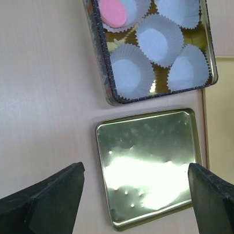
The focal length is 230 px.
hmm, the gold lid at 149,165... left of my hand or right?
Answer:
right
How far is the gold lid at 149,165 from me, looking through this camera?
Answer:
37.5 cm
